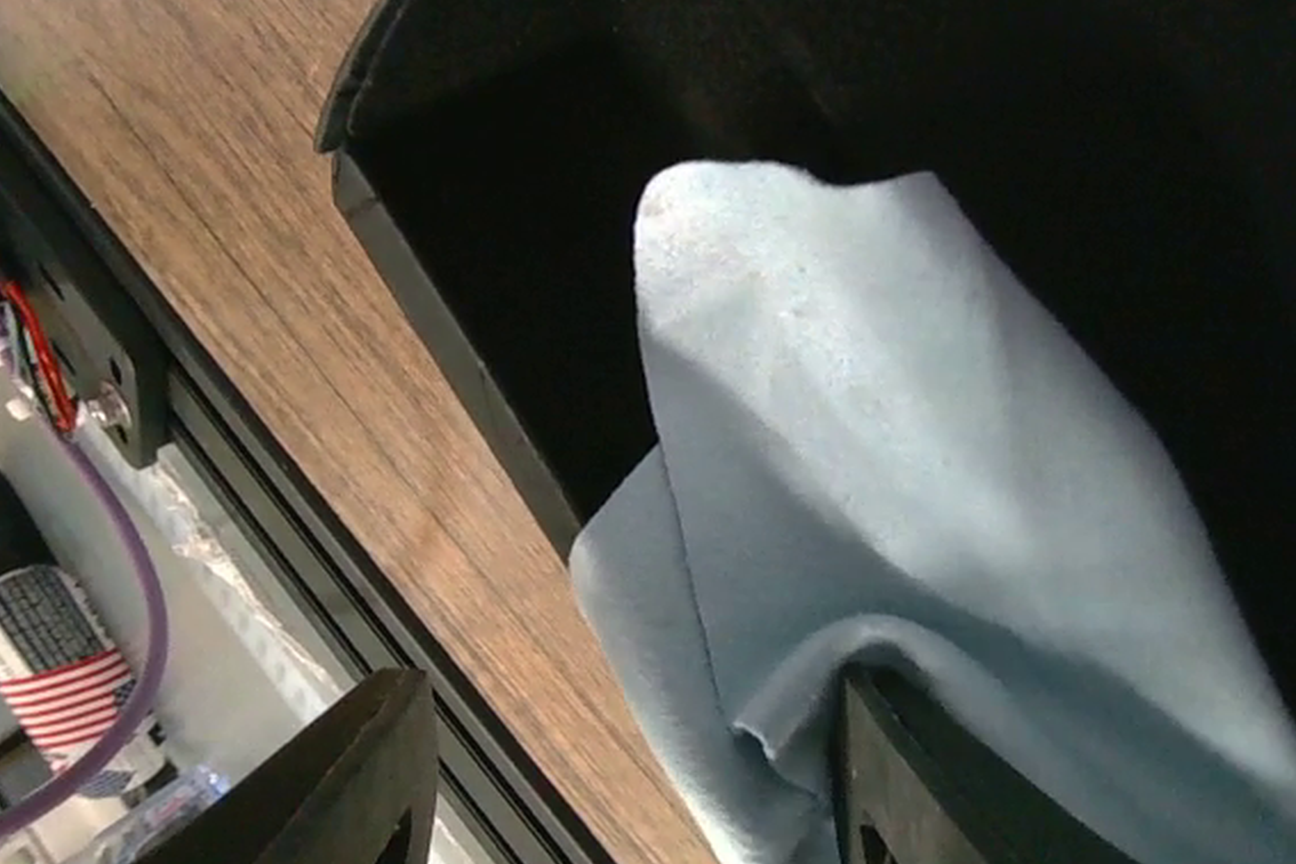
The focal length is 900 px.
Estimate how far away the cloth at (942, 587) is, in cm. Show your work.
Physical size ~ 5.4 cm
Edges: (647, 736), (1172, 473)
Size in the image = sqrt((1172 - 647)**2 + (736 - 473)**2) = 587 px
Distance = focal length * physical size / size in the image = 900 * 5.4 / 587 = 8.3 cm
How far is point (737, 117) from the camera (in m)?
0.090
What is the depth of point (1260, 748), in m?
0.069
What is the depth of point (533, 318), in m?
0.092
